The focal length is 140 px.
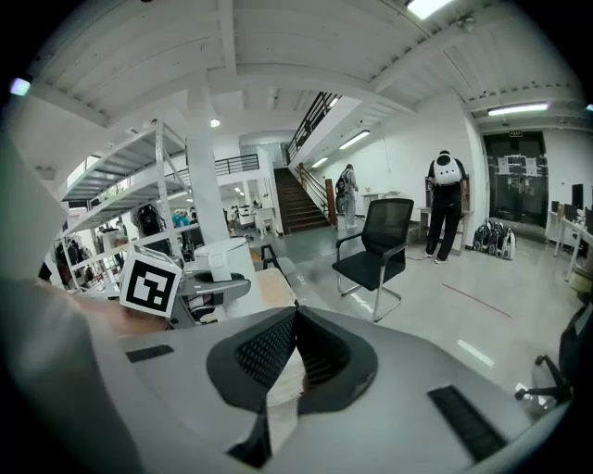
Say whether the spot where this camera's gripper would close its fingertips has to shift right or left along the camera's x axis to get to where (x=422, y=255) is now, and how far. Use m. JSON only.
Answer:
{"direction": "right", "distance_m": 2.044}

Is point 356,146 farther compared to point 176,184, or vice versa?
point 356,146

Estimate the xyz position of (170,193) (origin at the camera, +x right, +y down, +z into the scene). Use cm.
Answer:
(-141.6, -49.7, 122.2)

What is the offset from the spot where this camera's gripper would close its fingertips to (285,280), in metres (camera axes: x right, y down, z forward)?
(-0.055, 0.184, 0.646)

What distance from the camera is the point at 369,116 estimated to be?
2.397 meters

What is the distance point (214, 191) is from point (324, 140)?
3385mm

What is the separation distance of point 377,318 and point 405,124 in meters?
3.677

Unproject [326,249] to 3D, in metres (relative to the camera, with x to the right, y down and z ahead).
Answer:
(0.515, 0.199, 2.402)

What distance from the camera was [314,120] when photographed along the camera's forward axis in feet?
12.191

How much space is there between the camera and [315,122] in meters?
3.673

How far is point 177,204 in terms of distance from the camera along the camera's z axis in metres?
5.154

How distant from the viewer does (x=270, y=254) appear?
1.680 meters

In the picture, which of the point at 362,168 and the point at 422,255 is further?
the point at 362,168

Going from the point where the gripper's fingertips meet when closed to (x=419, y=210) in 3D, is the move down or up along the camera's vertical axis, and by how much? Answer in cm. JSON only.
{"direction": "up", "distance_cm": 64.6}

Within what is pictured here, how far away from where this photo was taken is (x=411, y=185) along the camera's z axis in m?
2.430

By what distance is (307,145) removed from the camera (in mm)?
4116

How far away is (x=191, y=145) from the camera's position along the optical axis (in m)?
1.071

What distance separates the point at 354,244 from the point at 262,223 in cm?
235.2

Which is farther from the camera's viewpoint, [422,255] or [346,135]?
[346,135]

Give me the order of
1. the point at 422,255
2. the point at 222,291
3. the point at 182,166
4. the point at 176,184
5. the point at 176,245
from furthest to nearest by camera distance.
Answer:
the point at 182,166 > the point at 422,255 > the point at 176,184 > the point at 176,245 > the point at 222,291

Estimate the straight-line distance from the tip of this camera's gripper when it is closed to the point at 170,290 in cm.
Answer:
14.2

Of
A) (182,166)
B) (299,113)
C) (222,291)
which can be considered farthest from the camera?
(299,113)

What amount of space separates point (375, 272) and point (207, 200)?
5.516ft

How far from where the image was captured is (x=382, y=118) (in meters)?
2.443

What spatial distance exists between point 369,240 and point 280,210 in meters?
2.492

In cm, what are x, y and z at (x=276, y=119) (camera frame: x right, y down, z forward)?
(-101.0, -585.2, 568.2)

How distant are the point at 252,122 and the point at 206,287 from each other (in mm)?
7882
